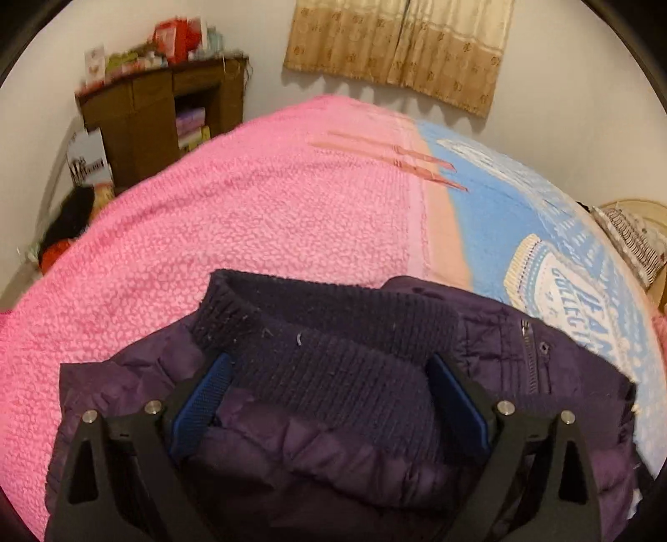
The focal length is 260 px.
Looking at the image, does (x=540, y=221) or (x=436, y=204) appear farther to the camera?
(x=540, y=221)

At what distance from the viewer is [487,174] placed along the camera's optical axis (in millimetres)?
488

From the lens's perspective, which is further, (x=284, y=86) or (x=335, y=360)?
(x=284, y=86)

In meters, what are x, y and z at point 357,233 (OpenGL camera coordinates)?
(0.029, 0.045, -0.229)

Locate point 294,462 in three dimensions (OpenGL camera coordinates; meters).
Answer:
(-0.012, -0.069, -0.079)

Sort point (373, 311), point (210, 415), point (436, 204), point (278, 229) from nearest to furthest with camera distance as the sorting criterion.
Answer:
point (210, 415), point (373, 311), point (278, 229), point (436, 204)

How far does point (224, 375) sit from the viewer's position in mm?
98

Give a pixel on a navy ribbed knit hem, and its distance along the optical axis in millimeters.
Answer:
(334, 367), 102 millimeters

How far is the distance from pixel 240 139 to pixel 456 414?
1.457 feet

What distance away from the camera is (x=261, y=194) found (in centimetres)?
24.3

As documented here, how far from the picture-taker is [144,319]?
134mm

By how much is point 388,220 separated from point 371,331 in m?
0.171

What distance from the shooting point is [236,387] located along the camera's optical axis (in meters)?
0.103

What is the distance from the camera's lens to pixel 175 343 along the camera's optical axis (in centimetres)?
11.4

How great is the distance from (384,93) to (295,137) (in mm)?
1548

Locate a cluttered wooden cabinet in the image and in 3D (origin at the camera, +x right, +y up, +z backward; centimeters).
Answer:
(159, 117), at (-85.8, 85.4, -89.0)

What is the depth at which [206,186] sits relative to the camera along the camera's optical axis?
9.42 inches

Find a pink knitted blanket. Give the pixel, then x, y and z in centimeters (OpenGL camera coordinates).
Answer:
[250, 234], at (-6.2, 4.1, -20.2)

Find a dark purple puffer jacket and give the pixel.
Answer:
(521, 355)

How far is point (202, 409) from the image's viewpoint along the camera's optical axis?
0.079m

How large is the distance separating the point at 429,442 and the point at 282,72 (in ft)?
6.999

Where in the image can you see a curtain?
(400, 46)
